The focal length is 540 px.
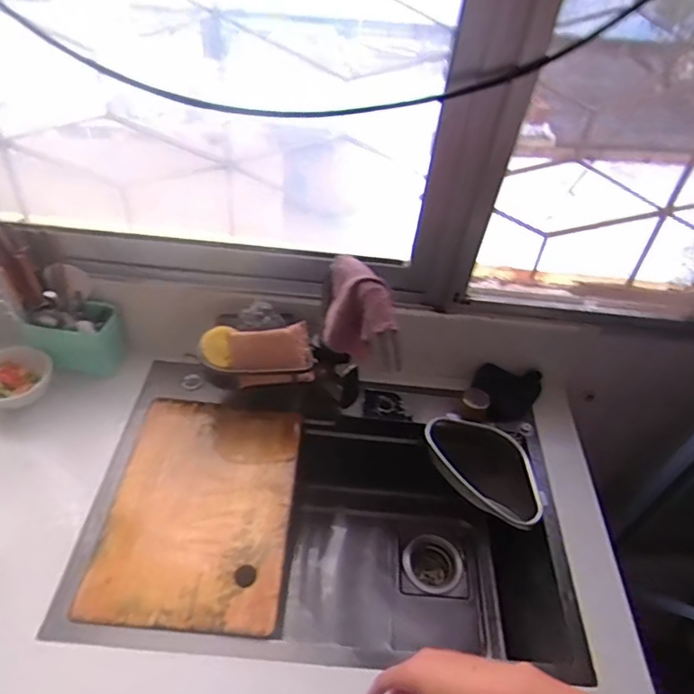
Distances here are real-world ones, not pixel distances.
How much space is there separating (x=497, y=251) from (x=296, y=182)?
386 millimetres

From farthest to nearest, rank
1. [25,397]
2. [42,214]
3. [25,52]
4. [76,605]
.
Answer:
1. [42,214]
2. [25,397]
3. [25,52]
4. [76,605]

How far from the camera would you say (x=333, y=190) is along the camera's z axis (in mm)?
914

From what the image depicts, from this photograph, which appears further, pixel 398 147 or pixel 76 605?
pixel 398 147

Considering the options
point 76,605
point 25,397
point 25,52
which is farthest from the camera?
point 25,397

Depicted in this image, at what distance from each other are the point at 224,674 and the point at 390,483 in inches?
18.21

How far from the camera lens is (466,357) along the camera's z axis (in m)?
0.948

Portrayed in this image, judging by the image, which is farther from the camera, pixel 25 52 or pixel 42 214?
pixel 42 214

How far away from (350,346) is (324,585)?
0.802m

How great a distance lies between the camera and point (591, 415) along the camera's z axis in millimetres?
1073

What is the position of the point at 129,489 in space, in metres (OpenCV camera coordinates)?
(-0.315, 0.206, 0.784)

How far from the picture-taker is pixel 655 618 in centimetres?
111.3

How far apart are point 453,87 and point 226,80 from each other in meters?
0.339

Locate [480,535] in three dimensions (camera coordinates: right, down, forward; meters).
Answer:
(0.253, 0.357, 1.026)

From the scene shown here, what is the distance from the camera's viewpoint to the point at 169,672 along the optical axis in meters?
0.628

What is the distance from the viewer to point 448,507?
1032 mm

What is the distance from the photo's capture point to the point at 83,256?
33.20 inches

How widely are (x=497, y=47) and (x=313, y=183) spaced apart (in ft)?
1.141

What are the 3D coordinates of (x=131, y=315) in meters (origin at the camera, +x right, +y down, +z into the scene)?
(-0.362, -0.054, 0.910)

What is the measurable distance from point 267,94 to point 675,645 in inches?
50.47

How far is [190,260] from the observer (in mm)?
854

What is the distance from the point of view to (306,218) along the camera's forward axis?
977 mm

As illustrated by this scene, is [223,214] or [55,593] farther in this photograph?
[223,214]
